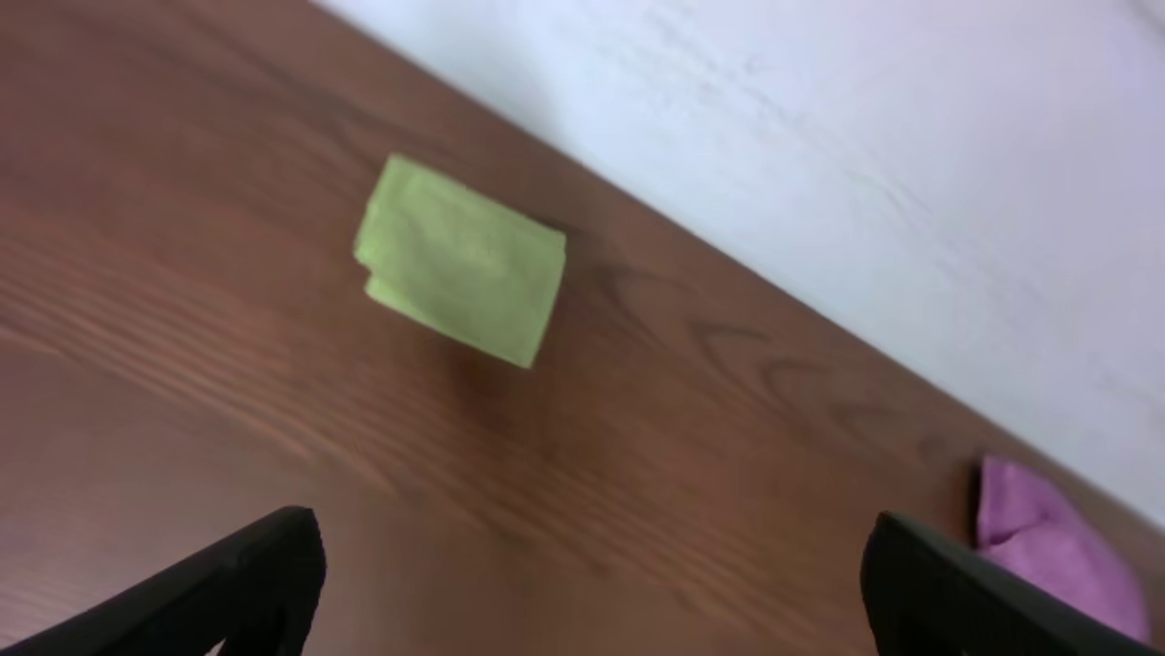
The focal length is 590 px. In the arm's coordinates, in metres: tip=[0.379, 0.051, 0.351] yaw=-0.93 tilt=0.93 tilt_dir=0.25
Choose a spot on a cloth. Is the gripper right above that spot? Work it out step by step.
Cloth: at (463, 261)
Going straight down, the gripper lands at: (339, 553)
Error right in the picture ≈ 0.053 m
Error up in the picture ≈ 0.215 m
Picture right, in the arm's axes = (cos(yaw), sin(yaw)) = (cos(-0.93), sin(-0.93)) = (0.598, -0.802)
Picture up, in the arm's axes = (-sin(yaw), cos(yaw)) = (0.802, 0.598)
Move = error right * picture right + error up * picture up = 0.053 * (0.598, -0.802) + 0.215 * (0.802, 0.598) = (0.204, 0.086) m
Goal = tip + move = (0.379, 0.051) + (0.204, 0.086) = (0.583, 0.137) m
Distance to move = sqrt(0.204^2 + 0.086^2) = 0.221 m
Lined up (within 0.02 m)? 0.221 >= 0.02, so no
